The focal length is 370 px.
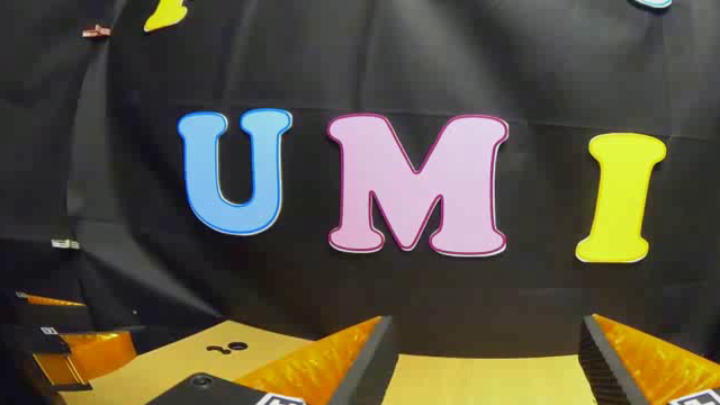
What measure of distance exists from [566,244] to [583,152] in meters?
0.21

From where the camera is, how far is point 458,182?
0.66 metres

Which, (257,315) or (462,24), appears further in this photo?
(257,315)

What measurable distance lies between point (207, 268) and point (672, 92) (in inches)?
46.72

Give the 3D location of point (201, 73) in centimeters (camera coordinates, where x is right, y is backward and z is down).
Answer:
(-39.0, -73.1, -30.5)

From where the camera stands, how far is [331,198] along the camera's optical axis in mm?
749

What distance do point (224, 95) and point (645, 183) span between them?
92.4 centimetres

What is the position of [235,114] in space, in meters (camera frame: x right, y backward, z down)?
(-0.294, -0.765, -0.208)

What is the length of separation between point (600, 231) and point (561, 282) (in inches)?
5.71

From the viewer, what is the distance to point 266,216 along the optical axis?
0.80 m

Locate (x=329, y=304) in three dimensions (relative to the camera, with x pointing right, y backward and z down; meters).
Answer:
(-0.084, -0.811, 0.264)

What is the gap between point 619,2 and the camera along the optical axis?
478 millimetres

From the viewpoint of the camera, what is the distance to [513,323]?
680 millimetres

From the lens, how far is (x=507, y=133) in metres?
0.61

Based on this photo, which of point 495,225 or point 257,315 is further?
point 257,315

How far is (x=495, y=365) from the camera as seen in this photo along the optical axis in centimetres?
67.9

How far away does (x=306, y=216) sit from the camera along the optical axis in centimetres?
77.6

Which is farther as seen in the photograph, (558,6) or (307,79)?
(307,79)

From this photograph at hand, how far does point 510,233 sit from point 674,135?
41.3 cm

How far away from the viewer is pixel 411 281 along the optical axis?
2.412ft

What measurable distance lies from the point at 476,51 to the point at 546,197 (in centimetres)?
35.3
